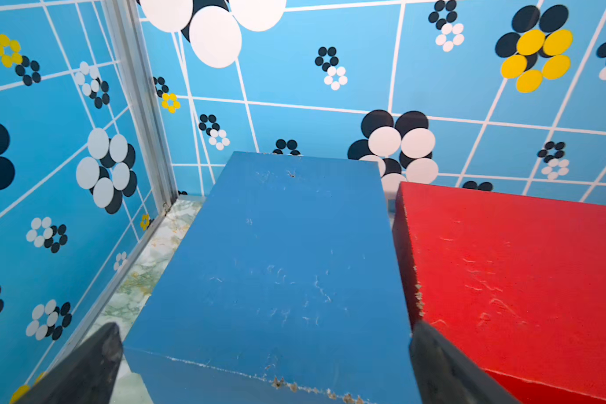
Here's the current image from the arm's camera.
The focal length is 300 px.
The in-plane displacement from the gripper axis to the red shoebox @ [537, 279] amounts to 27.9cm to the right and 13.8cm down.
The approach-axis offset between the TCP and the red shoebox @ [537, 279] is 15.7cm.
